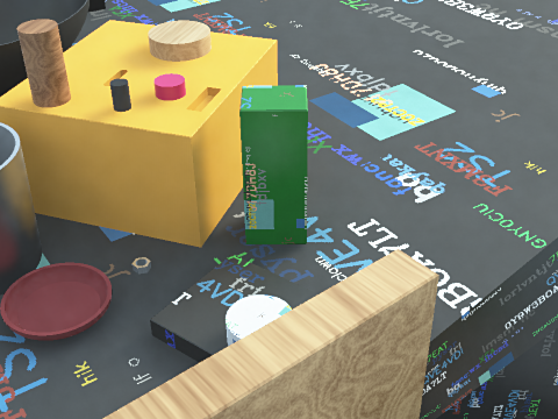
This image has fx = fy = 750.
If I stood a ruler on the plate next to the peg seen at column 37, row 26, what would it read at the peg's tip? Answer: 4.8 cm
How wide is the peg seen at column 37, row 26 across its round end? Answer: 2.3 cm
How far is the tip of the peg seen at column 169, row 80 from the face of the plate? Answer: 0.9 cm
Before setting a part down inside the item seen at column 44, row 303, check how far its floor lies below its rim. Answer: 0.8 cm
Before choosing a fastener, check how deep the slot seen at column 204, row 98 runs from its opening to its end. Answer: 0.6 cm
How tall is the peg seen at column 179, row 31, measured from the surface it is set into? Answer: 1.3 cm
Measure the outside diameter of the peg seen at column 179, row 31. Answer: 4.4 cm
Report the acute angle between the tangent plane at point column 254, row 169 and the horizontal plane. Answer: 90°
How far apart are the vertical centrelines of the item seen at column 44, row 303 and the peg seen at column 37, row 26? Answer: 11.0 cm
